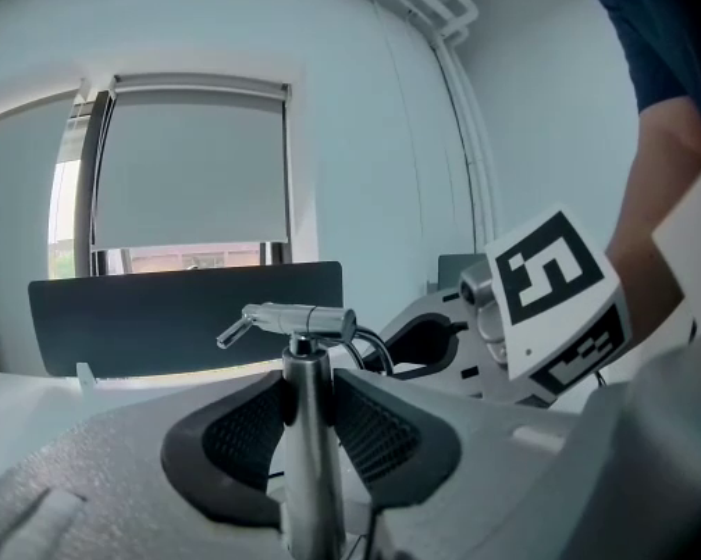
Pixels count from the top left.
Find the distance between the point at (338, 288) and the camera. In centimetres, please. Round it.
56

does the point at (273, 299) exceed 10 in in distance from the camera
Yes.

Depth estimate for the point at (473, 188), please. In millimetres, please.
1201

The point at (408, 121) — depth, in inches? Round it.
34

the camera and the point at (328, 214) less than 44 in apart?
Yes.

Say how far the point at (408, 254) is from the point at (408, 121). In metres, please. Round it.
0.66

